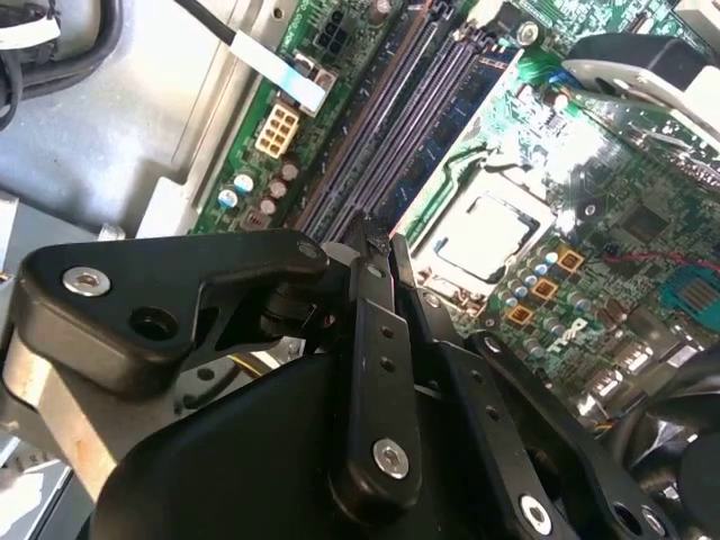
[request] How far away from the viewer does the spot at x=198, y=158 sit (centimetres)?
[reply] 19.6 centimetres
[request] Can you see whether the spot at x=134, y=496 or the spot at x=179, y=109 is farther from the camera?
[reply] the spot at x=179, y=109
[request] Say the depth of the spot at x=170, y=173. Answer in centimetres.
[reply] 20.2 centimetres
[request] In three-dimensional space, how far apart are the spot at x=198, y=158 and the spot at x=315, y=398 (centimetres)?
[reply] 15.2 centimetres
[request] In three-dimensional space, how far apart are the spot at x=179, y=109 and the spot at x=134, y=496 (centimetres)?
[reply] 17.6 centimetres
[request] Calculate the distance from the spot at x=362, y=236 to the spot at x=170, y=173. Answer in centimetres.
[reply] 10.9 centimetres
